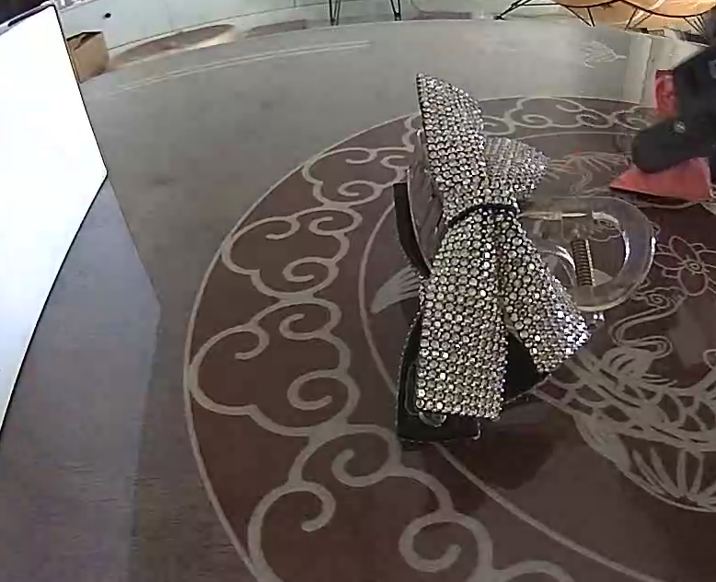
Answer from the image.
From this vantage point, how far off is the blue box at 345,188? Blue box not found.
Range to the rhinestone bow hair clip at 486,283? About 4.8 in.
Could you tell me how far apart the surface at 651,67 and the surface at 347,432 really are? About 14.7 in.
